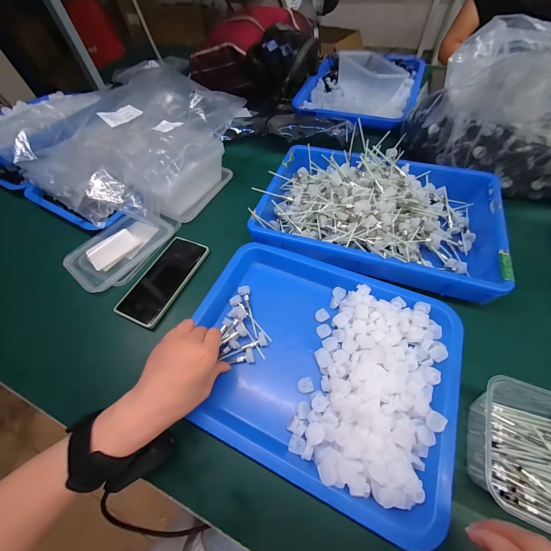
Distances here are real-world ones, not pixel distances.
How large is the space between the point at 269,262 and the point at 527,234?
0.447 m

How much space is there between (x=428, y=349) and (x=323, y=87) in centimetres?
74.2

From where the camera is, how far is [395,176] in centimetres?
42.0

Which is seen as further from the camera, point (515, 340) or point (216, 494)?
point (515, 340)

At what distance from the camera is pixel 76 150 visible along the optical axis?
428mm

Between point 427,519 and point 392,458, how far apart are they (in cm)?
5.1

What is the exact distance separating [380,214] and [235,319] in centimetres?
27.2

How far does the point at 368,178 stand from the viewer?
0.408 meters

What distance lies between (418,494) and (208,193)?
540 mm

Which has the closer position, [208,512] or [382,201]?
[208,512]

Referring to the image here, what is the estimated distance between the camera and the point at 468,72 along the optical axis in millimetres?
397

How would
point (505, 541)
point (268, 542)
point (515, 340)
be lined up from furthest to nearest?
point (515, 340)
point (268, 542)
point (505, 541)

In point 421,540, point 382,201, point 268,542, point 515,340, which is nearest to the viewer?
point 421,540

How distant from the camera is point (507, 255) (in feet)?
1.114

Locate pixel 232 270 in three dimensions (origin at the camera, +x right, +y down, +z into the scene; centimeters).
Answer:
(-6.7, -0.8, 38.8)

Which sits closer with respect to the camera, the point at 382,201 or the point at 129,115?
the point at 382,201

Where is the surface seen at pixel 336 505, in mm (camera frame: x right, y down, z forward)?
(57, 215, 238)

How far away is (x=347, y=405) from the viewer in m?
0.276

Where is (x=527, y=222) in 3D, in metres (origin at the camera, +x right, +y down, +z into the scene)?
(0.443, -0.095, 0.449)

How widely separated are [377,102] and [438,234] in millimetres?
425

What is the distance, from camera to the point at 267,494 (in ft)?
0.886

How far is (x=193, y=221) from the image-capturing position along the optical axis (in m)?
0.493

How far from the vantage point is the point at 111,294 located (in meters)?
0.413
